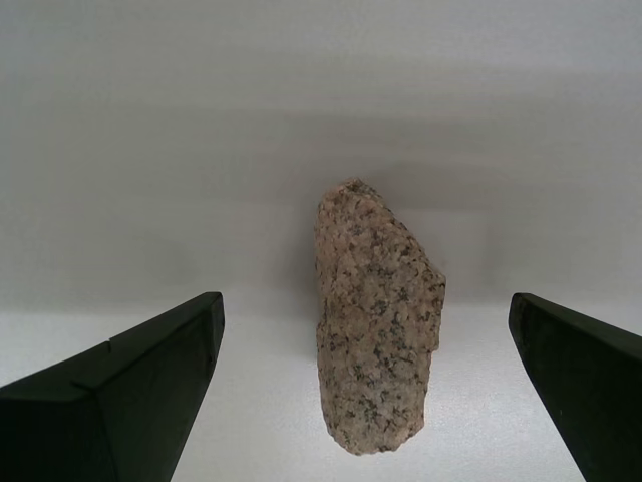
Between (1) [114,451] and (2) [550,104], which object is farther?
(2) [550,104]

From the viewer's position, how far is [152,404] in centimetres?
7.3

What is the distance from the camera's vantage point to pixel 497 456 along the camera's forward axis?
0.14 m

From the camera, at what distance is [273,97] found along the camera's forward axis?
0.414ft

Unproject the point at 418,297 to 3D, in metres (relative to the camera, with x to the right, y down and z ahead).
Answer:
(0.021, 0.013, 0.093)

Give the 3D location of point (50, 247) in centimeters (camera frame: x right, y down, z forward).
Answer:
(-9.2, 0.1, 12.9)

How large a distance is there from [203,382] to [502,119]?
0.12m

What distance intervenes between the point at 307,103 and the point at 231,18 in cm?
3.5

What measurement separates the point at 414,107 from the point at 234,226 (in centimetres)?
7.0

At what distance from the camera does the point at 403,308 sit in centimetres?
9.4

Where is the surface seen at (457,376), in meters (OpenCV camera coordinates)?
(0.045, 0.046, 0.138)

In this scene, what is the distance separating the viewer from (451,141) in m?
0.13

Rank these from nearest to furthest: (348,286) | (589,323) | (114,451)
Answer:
(114,451) → (589,323) → (348,286)

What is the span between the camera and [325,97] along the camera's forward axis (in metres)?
0.13

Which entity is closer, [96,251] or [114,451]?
[114,451]

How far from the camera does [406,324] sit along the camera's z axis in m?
0.09

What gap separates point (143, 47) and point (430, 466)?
17.2cm

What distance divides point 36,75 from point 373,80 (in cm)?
10.5

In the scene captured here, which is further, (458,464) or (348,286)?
(458,464)

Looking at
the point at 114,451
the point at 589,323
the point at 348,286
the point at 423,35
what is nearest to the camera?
the point at 114,451

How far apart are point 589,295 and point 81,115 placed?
179mm

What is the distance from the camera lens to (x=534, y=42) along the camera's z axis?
0.414 ft

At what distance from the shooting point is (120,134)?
0.13m
